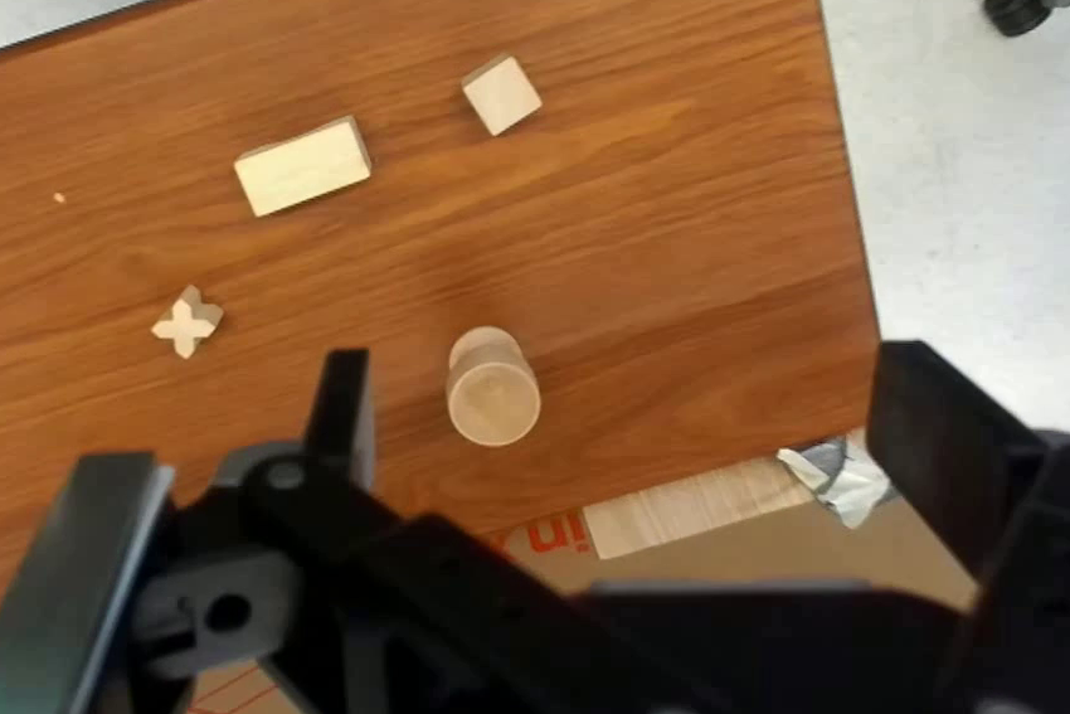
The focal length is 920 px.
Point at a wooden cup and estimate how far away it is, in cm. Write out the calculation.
Position in the image: (495, 398)
Opposite edges: (447, 387), (538, 387)
Size in the image = 538 - 447 = 91 px
Real size ≈ 4.6 cm
Depth = focal length * real size / size in the image = 920 * 4.6 / 91 = 46.5 cm
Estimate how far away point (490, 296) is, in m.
0.51
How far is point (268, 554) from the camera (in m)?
0.11
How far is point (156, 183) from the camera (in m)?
0.48
